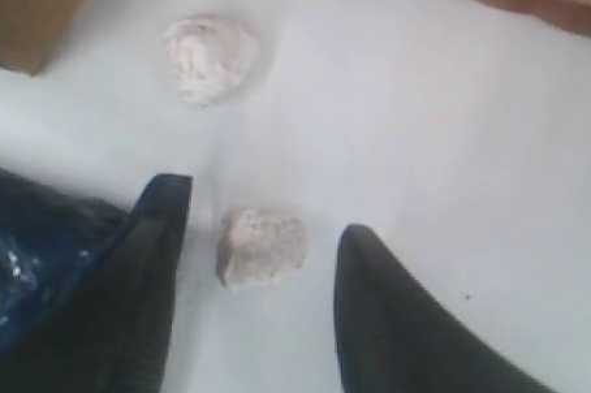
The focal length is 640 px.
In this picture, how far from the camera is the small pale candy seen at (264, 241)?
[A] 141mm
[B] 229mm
[A] 141mm
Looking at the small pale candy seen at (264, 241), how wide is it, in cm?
1.9cm.
